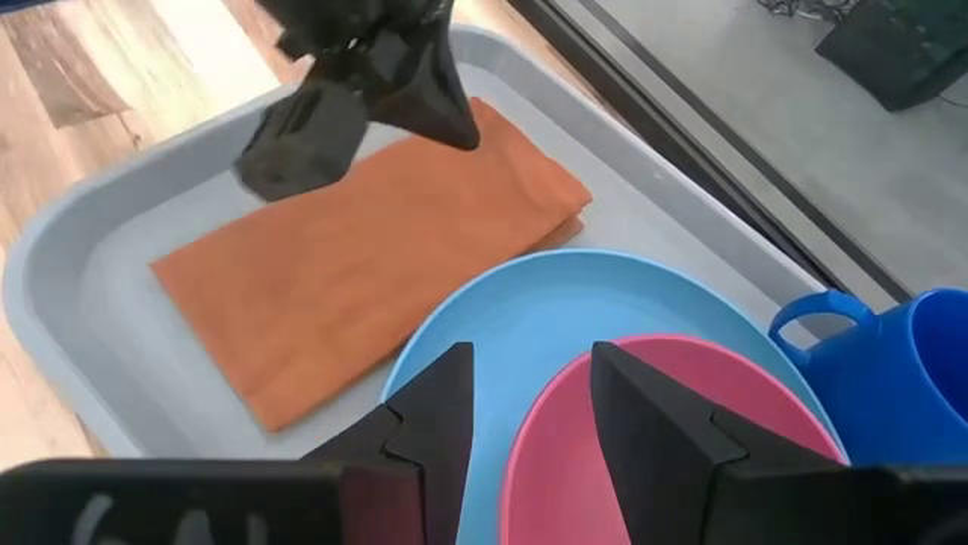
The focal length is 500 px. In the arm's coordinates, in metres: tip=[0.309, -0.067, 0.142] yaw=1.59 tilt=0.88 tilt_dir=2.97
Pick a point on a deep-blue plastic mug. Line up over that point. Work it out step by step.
Deep-blue plastic mug: pixel (885, 364)
Where the gripper would land: (439, 460)
Gap right in the image ≈ 0.215 m
Gap up in the image ≈ 0.043 m
Image right, in the arm's axes = (cos(yaw), sin(yaw)) = (cos(1.59), sin(1.59)) = (-0.019, 1.000)
Image up, in the arm's axes = (-sin(yaw), cos(yaw)) = (-1.000, -0.019)
Move = gap right × image right + gap up × image up = 0.215 × (-0.019, 1.000) + 0.043 × (-1.000, -0.019) = (-0.047, 0.214) m
New position = tip + move = (0.309, -0.067) + (-0.047, 0.214) = (0.262, 0.147) m
Distance to move = √((-0.047)² + 0.214²) = 0.219 m
Lined up already (within 0.02 m)? 0.219 ≥ 0.02, so no
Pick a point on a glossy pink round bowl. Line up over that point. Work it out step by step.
Glossy pink round bowl: pixel (567, 470)
Where the gripper would land: (439, 460)
Gap right in the image ≈ 0.054 m
Gap up in the image ≈ -0.006 m
Image right, in the arm's axes = (cos(yaw), sin(yaw)) = (cos(1.59), sin(1.59)) = (-0.019, 1.000)
Image up, in the arm's axes = (-sin(yaw), cos(yaw)) = (-1.000, -0.019)
Move = gap right × image right + gap up × image up = 0.054 × (-0.019, 1.000) + (-0.006) × (-1.000, -0.019) = (0.005, 0.054) m
New position = tip + move = (0.309, -0.067) + (0.005, 0.054) = (0.314, -0.013) m
Distance to move = √(0.005² + 0.054²) = 0.054 m
Lined up already (within 0.02 m)? 0.054 ≥ 0.02, so no
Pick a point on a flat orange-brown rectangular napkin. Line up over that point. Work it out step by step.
Flat orange-brown rectangular napkin: pixel (365, 250)
Where the gripper would land: (439, 460)
Gap right in the image ≈ -0.050 m
Gap up in the image ≈ 0.116 m
Image right, in the arm's axes = (cos(yaw), sin(yaw)) = (cos(1.59), sin(1.59)) = (-0.019, 1.000)
Image up, in the arm's axes = (-sin(yaw), cos(yaw)) = (-1.000, -0.019)
Move = gap right × image right + gap up × image up = -0.050 × (-0.019, 1.000) + 0.116 × (-1.000, -0.019) = (-0.115, -0.052) m
New position = tip + move = (0.309, -0.067) + (-0.115, -0.052) = (0.194, -0.119) m
Distance to move = √((-0.115)² + (-0.052)²) = 0.126 m
Lined up already (within 0.02 m)? 0.126 ≥ 0.02, so no
